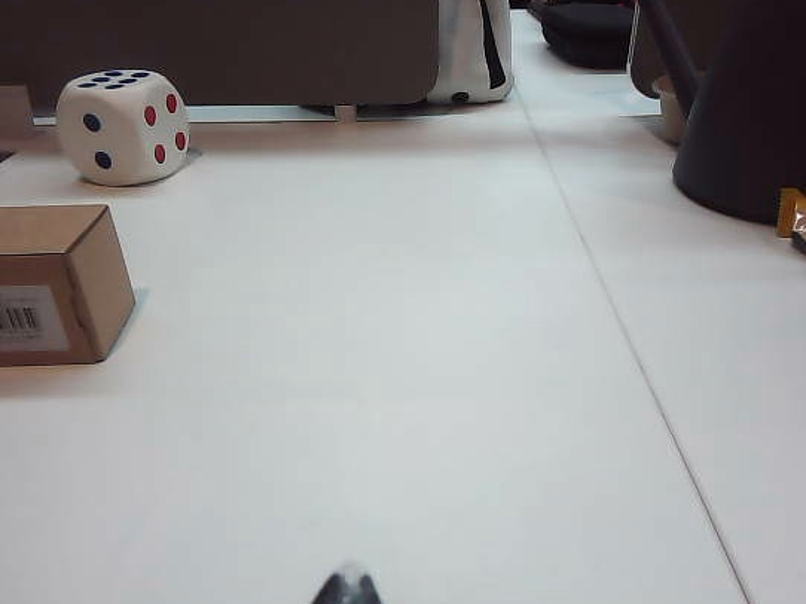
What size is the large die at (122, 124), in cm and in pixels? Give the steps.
Actual span ≈ 10.0 cm
Edge pixels: (122, 70), (122, 186)
Apparent span = 186 - 70 = 116 px
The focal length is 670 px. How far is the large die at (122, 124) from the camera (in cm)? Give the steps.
Distance from the camera = focal length · actual span / apparent span = 670 · 10.0 / 116 = 57.8 cm
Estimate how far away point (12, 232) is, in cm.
35.7
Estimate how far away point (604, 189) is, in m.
0.56
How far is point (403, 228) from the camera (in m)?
0.51
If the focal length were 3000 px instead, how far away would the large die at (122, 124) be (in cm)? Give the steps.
Distance from the camera = focal length · actual span / apparent span = 3000 · 10.0 / 116 = 258.6 cm
